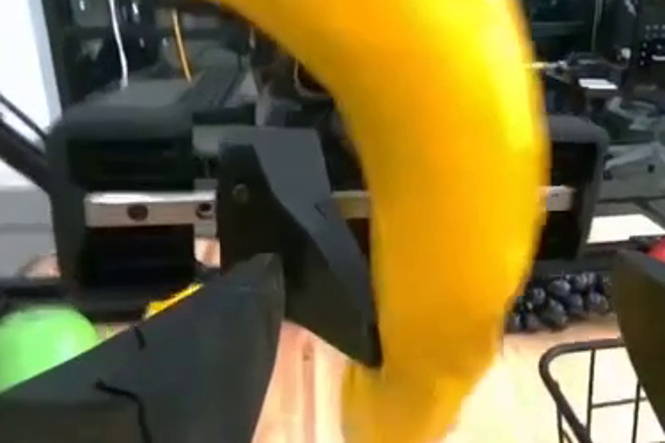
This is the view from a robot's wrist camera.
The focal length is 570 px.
The distance separating the banana near (426, 156) from the fingertips is 25 millimeters.
